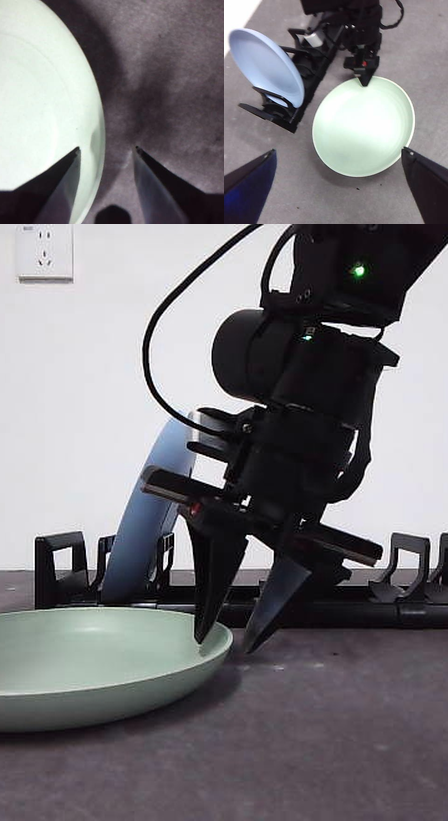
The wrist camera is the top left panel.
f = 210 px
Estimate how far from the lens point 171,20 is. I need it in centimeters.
13.1 cm
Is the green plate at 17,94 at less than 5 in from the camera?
no
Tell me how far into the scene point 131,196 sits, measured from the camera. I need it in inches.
5.9 in
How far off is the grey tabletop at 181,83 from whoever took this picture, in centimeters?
13.3 cm
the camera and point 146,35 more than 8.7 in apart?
no
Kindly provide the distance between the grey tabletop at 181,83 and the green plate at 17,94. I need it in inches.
4.7 in
